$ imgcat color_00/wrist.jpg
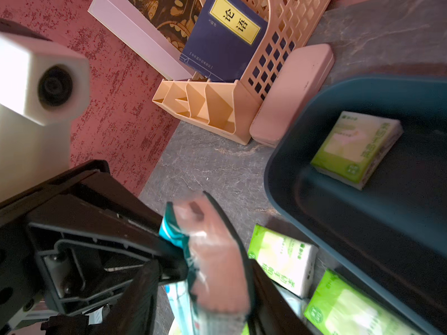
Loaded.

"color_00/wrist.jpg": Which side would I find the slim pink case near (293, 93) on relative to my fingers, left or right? Right
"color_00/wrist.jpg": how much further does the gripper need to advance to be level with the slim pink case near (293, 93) 24.8 centimeters
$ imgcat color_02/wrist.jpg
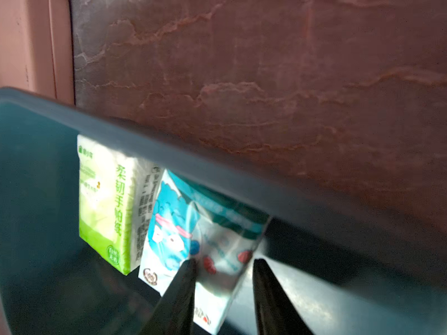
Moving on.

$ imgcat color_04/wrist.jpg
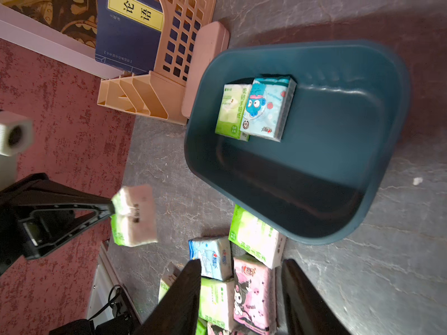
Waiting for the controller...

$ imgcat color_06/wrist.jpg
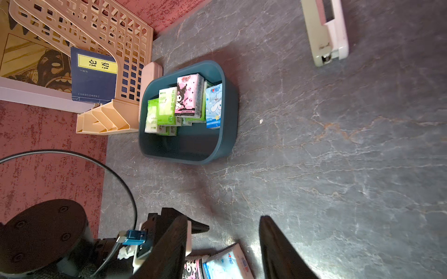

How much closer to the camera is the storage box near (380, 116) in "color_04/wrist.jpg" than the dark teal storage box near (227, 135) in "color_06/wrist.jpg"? 6.4 centimeters
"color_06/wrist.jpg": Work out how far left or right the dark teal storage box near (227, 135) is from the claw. 0.9 centimeters right
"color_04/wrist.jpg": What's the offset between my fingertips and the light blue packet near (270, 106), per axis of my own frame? 3.8 centimeters right / 4.2 centimeters up / 17.8 centimeters forward
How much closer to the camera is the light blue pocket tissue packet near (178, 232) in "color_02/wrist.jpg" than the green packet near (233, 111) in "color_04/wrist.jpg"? 18.3 centimeters
